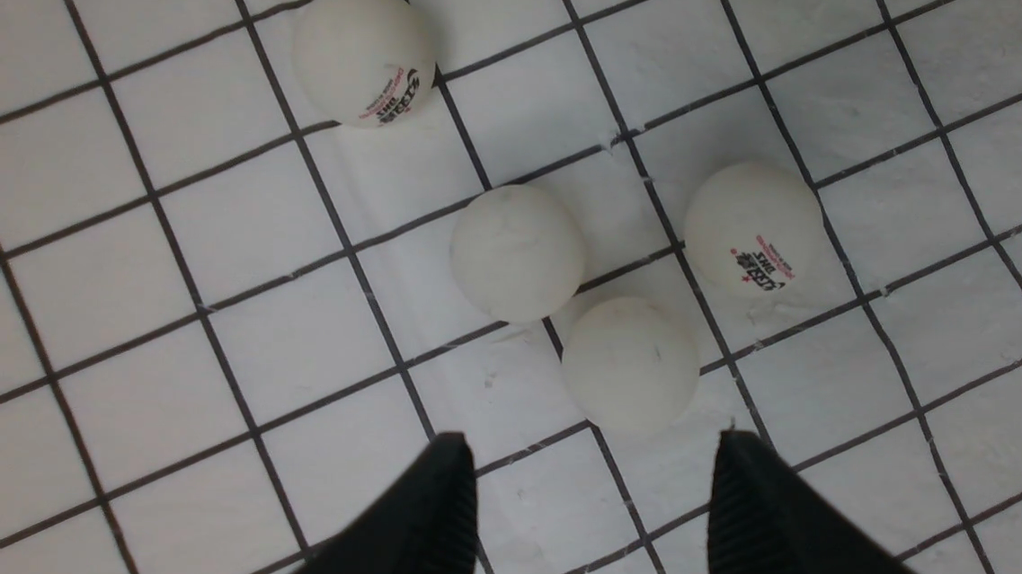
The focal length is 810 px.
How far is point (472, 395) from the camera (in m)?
0.251
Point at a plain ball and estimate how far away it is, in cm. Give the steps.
Position in the image: (517, 238)
Edge pixels: (486, 193), (548, 315)
Apparent size = √((548 - 486)² + (315 - 193)²) = 137 px
Physical size ≈ 3.8 cm
Depth = focal length × physical size / apparent size = 810 × 3.8 / 137 = 22.5 cm
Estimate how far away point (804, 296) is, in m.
0.262
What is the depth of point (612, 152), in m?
0.261
